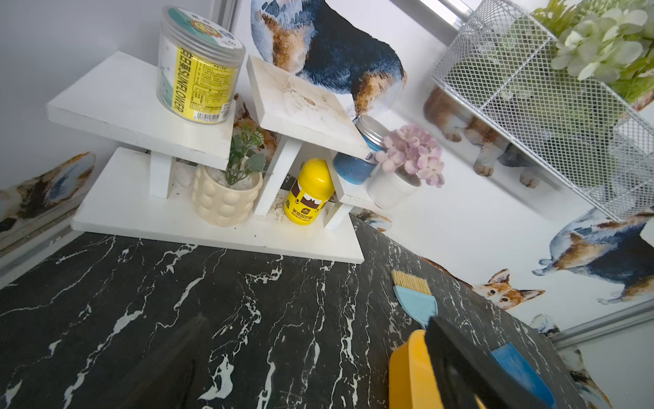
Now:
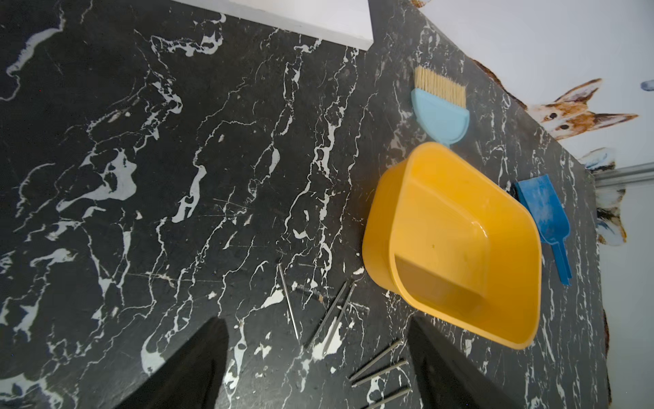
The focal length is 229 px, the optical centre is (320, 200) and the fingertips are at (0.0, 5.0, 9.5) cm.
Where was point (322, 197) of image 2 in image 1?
[351, 382]
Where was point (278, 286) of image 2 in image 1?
out of view
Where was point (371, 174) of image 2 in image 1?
[381, 356]
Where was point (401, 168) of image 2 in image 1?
[404, 351]
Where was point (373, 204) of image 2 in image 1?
[390, 385]
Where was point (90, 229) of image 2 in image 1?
out of view
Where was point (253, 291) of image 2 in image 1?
out of view
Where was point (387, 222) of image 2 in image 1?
[407, 402]
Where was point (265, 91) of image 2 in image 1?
[307, 299]
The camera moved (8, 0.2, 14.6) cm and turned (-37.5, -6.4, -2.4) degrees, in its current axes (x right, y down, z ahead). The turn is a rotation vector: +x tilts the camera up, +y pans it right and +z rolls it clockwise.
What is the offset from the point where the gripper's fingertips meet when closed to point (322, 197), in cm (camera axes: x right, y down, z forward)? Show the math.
In image 1: (351, 382)
Lens distortion: small, but non-square pixels can throw off triangulation
Depth by eye ≈ 25.2 cm
Right of the camera = (x - centre x) × depth / focal length = (322 - 320) × 25.2 / 229 = 0.2 cm
Down from the camera = (y - centre y) × depth / focal length = (197 - 200) × 25.2 / 229 = -0.3 cm
From the fingertips = (right, down, depth) - fingertips = (0.2, -0.3, 25.2) - (0.0, 5.0, 9.5) = (0.2, -5.3, 15.7) cm
Between the fingers? no
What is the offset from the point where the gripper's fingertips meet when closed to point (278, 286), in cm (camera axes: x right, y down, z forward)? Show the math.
In image 1: out of view, so can't triangulate
Depth by eye ≈ 21.9 cm
Right of the camera ≈ -4.0 cm
Down from the camera ≈ 7.7 cm
From the fingertips = (right, down, depth) - fingertips = (-4.0, 7.7, 21.9) - (0.0, 5.0, 9.5) = (-4.0, 2.7, 12.4) cm
Between the fingers? no
